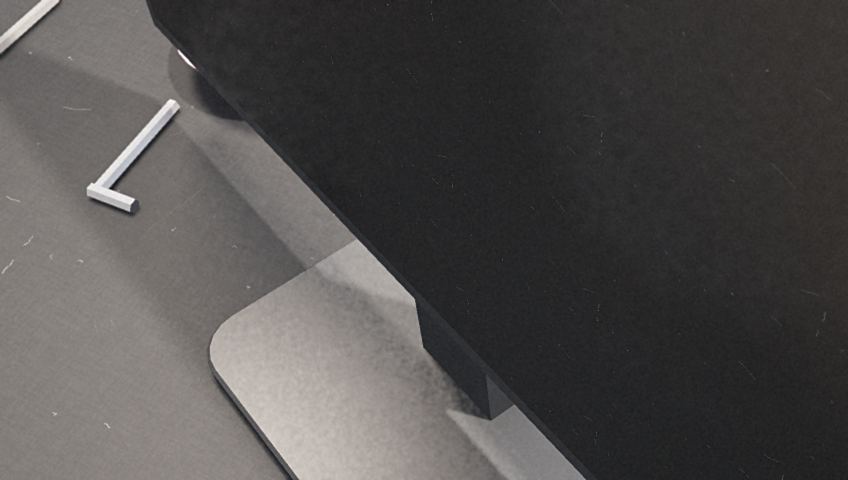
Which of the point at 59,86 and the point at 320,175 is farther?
the point at 59,86

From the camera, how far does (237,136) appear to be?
73.4 cm

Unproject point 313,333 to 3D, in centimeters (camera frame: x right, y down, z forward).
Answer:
(-5.6, 4.8, 62.3)

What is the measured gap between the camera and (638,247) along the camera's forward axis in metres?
0.341

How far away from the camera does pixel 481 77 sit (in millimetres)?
368

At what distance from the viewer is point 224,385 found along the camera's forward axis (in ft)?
2.001

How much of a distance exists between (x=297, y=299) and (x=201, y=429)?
0.084 metres

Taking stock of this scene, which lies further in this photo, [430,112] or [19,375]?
[19,375]

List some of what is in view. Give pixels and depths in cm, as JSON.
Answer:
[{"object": "hex key", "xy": [128, 159], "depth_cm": 72.3}]

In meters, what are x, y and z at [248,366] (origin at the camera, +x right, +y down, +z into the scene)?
(-0.088, 0.064, 0.614)

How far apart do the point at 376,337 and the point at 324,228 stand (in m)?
0.090

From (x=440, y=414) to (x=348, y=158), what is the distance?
14.2 cm

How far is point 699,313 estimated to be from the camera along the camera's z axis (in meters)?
0.331

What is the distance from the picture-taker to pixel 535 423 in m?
0.497

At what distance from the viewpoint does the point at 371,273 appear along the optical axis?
64.4cm

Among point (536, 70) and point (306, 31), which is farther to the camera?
point (306, 31)

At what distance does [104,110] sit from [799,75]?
58.6cm

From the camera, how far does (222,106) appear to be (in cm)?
75.2
